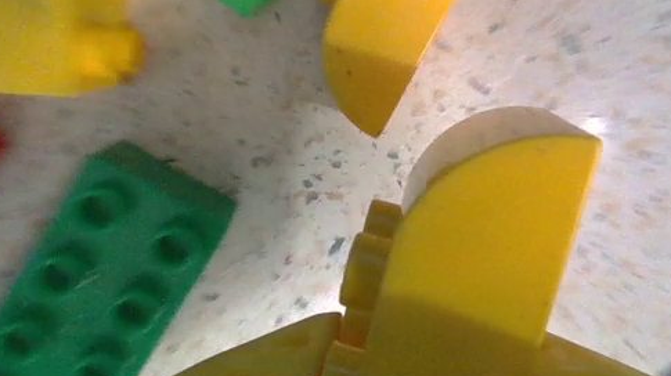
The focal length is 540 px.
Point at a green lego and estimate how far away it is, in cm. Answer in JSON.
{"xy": [137, 228], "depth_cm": 11.0}
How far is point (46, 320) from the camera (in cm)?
11.1
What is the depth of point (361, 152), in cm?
13.4
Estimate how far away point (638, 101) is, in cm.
14.3
